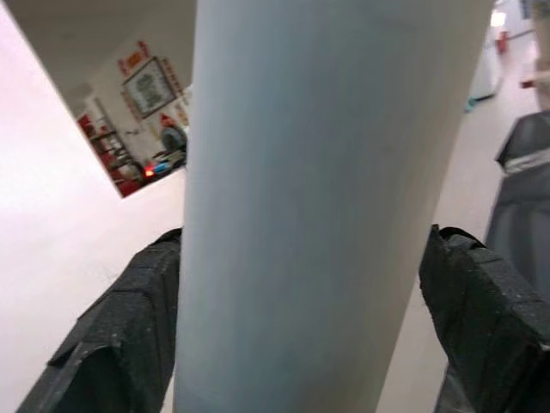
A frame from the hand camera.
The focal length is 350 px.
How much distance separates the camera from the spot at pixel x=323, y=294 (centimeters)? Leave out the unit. 5.9
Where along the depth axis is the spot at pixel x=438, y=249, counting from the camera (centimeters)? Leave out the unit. 8.6
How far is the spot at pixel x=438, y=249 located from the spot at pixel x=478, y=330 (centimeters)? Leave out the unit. 2.1
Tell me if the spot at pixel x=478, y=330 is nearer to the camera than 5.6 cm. Nope.
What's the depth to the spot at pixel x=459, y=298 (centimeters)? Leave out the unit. 7.7
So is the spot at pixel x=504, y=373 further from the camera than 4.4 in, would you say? Nope.
